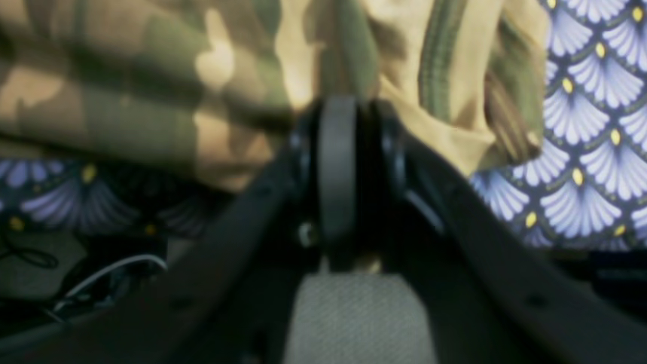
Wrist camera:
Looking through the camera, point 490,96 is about 14.6 centimeters away.
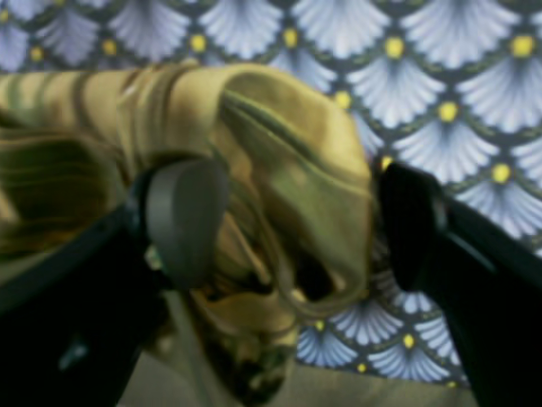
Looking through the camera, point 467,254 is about 6.3 centimeters away.
